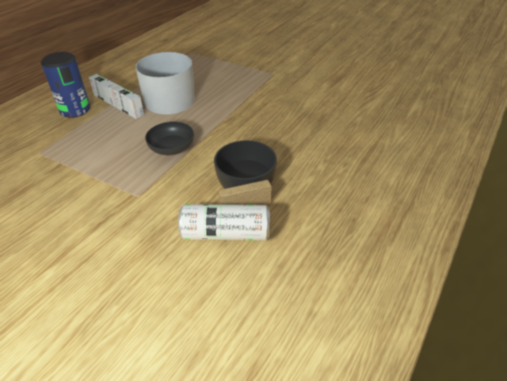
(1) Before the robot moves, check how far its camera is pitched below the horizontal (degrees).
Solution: 43 deg
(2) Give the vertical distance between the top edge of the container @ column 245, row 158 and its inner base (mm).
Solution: 39 mm
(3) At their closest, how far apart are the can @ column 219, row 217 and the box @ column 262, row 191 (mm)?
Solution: 15 mm
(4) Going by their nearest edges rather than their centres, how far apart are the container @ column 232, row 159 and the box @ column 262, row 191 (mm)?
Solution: 5 mm
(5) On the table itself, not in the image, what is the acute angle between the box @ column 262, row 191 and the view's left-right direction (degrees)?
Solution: 17 deg
